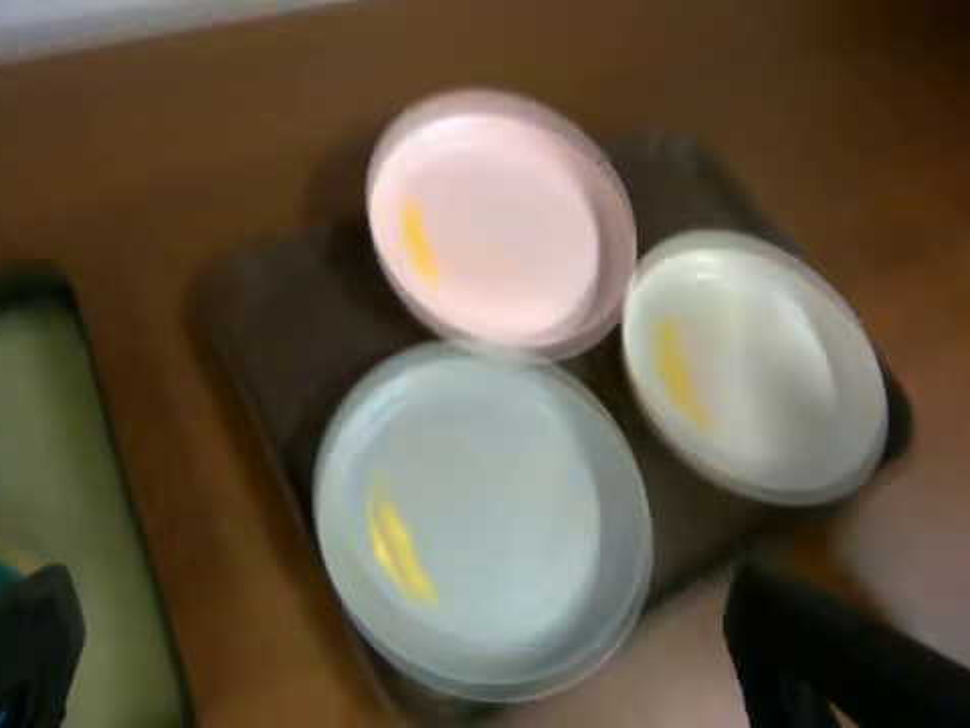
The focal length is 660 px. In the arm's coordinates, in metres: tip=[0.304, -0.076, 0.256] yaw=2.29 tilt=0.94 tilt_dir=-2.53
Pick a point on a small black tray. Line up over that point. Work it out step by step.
Small black tray: at (306, 316)
Going straight down, the gripper lands at: (326, 672)
Offset right in the image ≈ -0.027 m
Offset up in the image ≈ 0.203 m
Image right, in the arm's axes = (cos(yaw), sin(yaw)) = (cos(2.29), sin(2.29)) = (-0.659, 0.752)
Image up, in the arm's axes = (-sin(yaw), cos(yaw)) = (-0.752, -0.659)
Move = offset right · image right + offset up · image up = -0.027 · (-0.659, 0.752) + 0.203 · (-0.752, -0.659) = (-0.135, -0.154) m
New position = tip + move = (0.304, -0.076) + (-0.135, -0.154) = (0.169, -0.230) m
Distance to move = √((-0.135)² + (-0.154)²) = 0.205 m
Lined up to begin with (within 0.02 m)? 0.205 ≥ 0.02, so no
